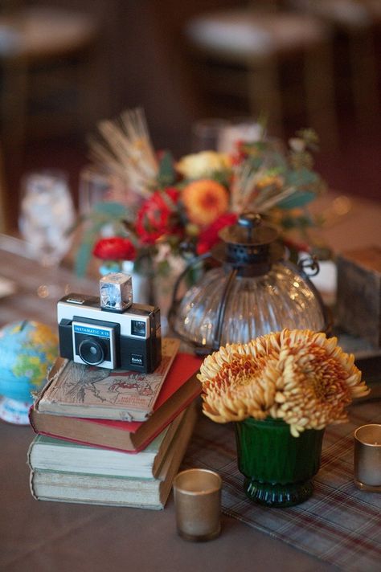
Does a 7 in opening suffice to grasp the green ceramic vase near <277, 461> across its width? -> Yes.
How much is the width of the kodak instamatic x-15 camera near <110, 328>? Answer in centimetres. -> Roughly 10.8 cm.
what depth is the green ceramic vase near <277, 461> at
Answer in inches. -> Roughly 46.5 in.
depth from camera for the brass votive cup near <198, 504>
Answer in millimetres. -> Roughly 1143 mm.
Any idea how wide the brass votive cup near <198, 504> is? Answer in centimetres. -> Roughly 4.1 cm.
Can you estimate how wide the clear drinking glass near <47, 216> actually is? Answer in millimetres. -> Roughly 79 mm.
